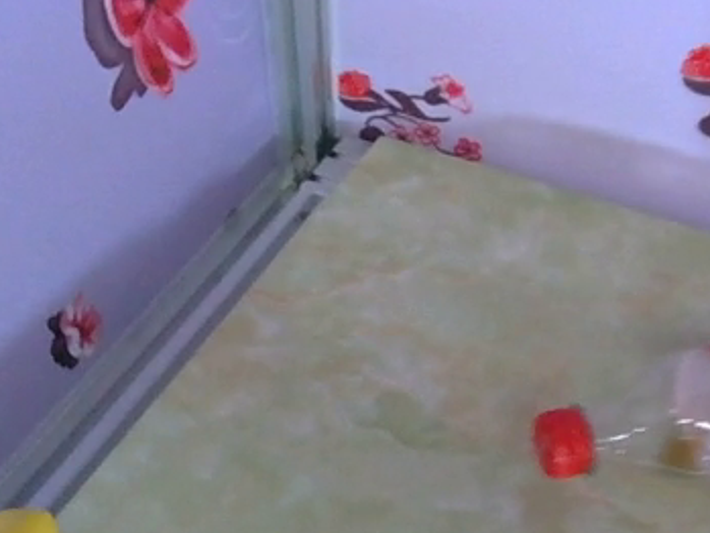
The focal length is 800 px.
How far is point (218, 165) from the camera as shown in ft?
1.76

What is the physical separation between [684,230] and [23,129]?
0.38 meters

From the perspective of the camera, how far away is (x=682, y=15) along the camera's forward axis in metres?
0.43

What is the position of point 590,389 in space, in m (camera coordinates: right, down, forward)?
(0.124, 0.065, 0.409)

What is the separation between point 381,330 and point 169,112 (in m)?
0.18

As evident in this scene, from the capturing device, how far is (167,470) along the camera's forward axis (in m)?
0.39

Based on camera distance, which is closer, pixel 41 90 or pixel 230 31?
pixel 41 90

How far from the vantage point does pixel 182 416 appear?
0.41 m

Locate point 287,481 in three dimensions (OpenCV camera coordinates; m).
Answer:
(-0.030, 0.099, 0.378)

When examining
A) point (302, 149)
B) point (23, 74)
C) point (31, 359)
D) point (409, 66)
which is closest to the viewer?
point (23, 74)

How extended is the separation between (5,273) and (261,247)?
0.495ft

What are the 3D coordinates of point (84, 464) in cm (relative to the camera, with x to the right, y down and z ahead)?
(-12.9, 9.5, 40.3)

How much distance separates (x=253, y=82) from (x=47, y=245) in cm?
18.4

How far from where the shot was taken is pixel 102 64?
1.366ft

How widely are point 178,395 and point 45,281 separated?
91 mm

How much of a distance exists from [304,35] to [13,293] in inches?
9.89

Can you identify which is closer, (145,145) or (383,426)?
(383,426)

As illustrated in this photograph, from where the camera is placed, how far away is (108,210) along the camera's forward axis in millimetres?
457

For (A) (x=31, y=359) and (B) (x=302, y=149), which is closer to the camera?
(A) (x=31, y=359)

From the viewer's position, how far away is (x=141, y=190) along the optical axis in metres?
0.48

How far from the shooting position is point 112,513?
0.37 metres

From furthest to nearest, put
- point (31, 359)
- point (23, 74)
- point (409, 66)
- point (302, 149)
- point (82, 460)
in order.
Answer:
point (302, 149), point (409, 66), point (31, 359), point (82, 460), point (23, 74)

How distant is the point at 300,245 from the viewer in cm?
49.1
